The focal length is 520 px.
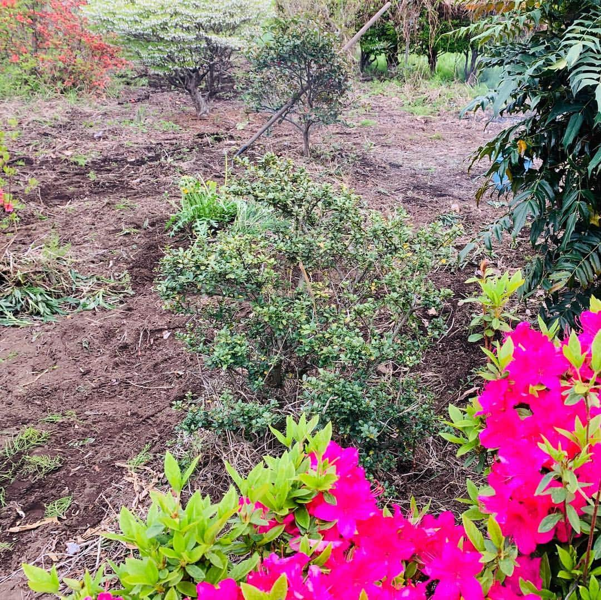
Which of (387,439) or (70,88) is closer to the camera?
(387,439)

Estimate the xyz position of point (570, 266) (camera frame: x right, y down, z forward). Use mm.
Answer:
(1094, -138, 2115)

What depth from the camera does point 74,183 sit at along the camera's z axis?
5.16m

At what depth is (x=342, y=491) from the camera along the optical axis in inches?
40.5

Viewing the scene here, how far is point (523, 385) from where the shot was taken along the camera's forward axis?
1.12m

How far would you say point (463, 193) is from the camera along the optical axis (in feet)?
16.1

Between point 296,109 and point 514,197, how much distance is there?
13.7ft

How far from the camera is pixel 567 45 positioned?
2047 millimetres

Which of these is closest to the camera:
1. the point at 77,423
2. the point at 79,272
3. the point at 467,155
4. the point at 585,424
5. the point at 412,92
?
the point at 585,424

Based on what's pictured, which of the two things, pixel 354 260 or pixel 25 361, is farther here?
pixel 25 361

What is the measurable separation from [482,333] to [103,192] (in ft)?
14.3

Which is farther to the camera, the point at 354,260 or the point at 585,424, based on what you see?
the point at 354,260

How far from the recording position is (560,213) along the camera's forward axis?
218cm

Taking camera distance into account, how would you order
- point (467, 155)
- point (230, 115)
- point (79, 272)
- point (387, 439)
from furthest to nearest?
1. point (230, 115)
2. point (467, 155)
3. point (79, 272)
4. point (387, 439)

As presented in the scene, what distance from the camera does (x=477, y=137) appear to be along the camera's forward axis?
6.72 metres

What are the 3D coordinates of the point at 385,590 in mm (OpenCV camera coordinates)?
(147, 501, 898)

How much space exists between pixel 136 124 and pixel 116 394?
5.31 m

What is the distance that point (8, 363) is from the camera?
2.91 meters

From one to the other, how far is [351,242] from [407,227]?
26 cm

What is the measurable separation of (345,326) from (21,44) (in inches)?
373

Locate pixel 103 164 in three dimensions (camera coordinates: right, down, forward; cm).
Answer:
(-213, -146, 563)

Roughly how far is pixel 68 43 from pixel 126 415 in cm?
834

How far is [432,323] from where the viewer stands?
6.95 feet
